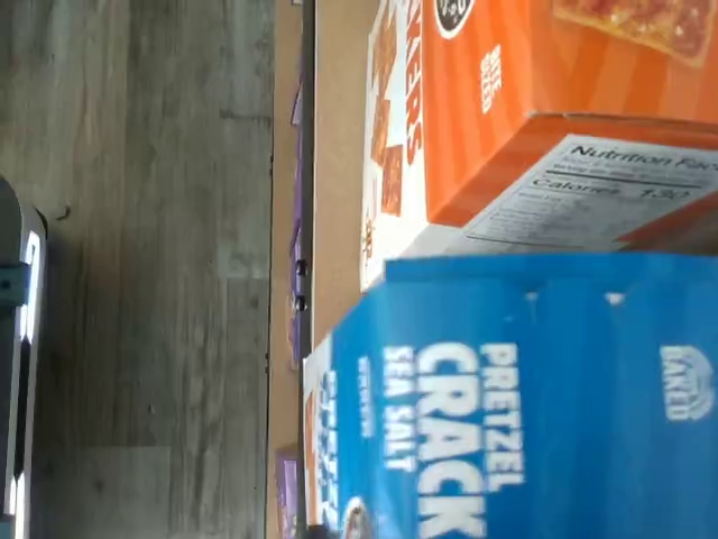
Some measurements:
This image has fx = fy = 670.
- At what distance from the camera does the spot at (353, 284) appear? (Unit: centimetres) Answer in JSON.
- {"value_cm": 33.4}
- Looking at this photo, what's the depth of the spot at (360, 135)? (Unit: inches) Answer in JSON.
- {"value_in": 13.8}
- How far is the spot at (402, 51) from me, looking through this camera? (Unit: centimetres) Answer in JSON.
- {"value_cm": 25.2}
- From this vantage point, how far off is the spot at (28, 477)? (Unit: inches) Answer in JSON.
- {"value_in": 27.7}
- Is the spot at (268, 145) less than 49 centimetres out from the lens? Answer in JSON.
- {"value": false}
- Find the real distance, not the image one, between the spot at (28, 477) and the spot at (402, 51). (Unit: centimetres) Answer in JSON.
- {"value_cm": 64.7}
